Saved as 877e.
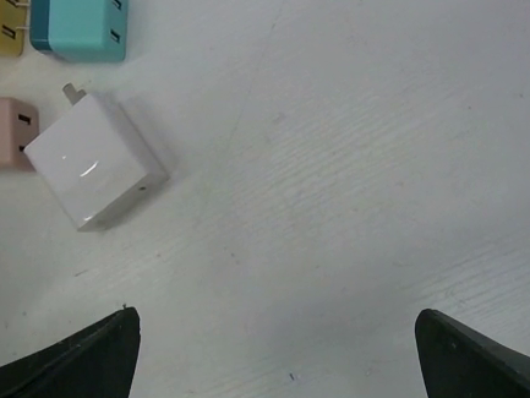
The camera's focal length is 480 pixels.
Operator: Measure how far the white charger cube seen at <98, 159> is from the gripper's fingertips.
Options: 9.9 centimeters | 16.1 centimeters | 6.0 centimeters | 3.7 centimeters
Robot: 16.1 centimeters
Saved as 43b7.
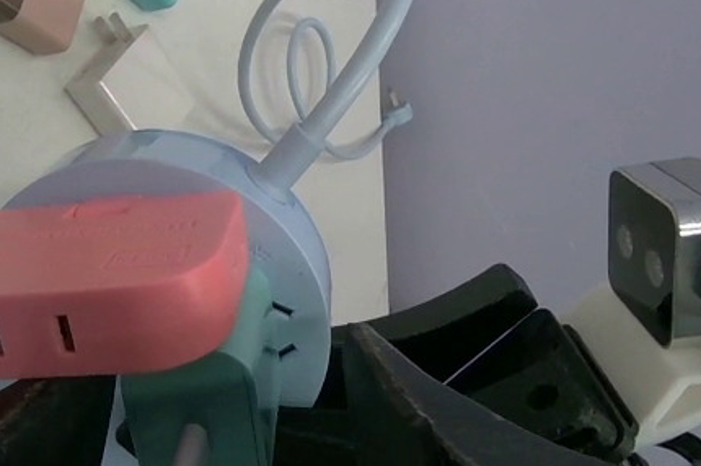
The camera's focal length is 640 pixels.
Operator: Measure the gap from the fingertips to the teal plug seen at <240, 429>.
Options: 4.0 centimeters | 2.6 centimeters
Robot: 2.6 centimeters
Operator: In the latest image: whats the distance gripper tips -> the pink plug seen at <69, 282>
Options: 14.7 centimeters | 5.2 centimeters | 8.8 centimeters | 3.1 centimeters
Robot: 5.2 centimeters
